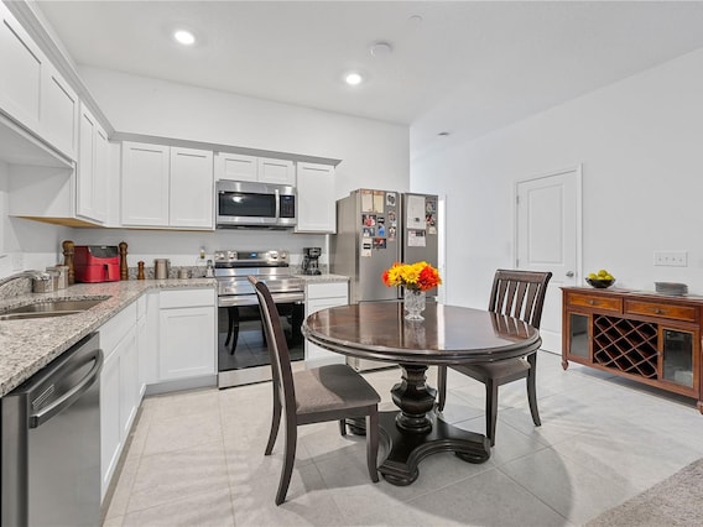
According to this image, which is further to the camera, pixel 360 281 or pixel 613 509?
pixel 360 281

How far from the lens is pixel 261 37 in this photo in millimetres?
2712

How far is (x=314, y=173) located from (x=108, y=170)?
5.92 ft

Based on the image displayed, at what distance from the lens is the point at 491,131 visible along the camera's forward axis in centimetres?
489

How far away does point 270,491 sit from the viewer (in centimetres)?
171

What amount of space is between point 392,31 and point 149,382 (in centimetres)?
328

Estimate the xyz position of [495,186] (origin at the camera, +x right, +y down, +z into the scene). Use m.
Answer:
(1.96, -1.05, 4.84)

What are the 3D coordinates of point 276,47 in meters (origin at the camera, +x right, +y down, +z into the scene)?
(-0.60, -1.74, 2.84)

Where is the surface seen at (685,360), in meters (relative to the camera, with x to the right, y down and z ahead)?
(2.49, 0.73, 2.69)

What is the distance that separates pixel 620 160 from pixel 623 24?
1293 mm

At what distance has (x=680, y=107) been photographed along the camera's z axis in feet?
10.0

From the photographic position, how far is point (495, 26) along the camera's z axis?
103 inches

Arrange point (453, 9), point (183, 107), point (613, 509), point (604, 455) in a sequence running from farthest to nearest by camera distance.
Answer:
point (183, 107), point (453, 9), point (604, 455), point (613, 509)

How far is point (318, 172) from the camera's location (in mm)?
3692

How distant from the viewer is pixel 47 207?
6.97ft

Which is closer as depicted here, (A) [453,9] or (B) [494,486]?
(B) [494,486]

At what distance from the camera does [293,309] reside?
10.6 feet

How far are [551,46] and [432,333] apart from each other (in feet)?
8.87

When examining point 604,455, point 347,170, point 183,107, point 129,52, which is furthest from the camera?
point 347,170

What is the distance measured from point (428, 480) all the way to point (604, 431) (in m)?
1.34

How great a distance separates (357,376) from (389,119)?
11.3 ft

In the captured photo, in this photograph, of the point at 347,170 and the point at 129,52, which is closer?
the point at 129,52

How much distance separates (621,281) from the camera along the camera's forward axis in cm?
348
